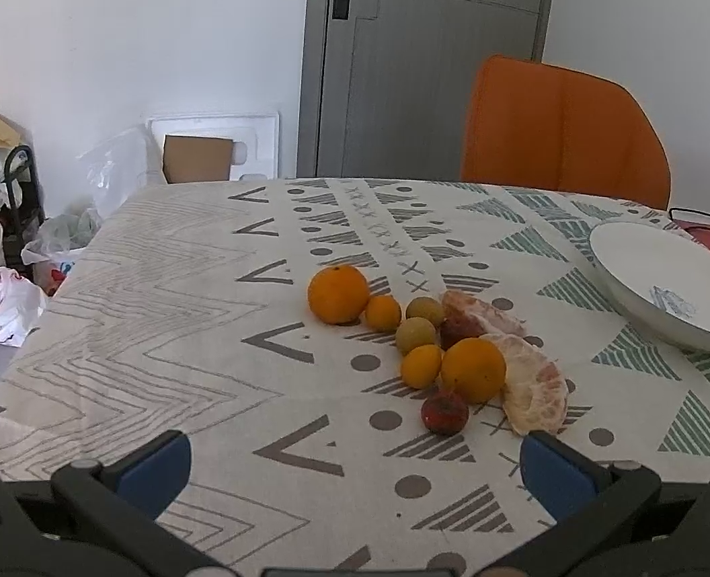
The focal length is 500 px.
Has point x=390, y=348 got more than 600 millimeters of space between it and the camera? No
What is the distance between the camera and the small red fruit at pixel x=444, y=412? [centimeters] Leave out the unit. 26.2
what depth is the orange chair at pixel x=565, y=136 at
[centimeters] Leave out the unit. 88.7
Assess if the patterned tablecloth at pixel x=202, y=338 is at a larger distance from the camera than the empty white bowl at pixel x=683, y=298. No
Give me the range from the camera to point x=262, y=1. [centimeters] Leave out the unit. 146.1
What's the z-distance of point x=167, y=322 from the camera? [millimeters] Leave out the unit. 326
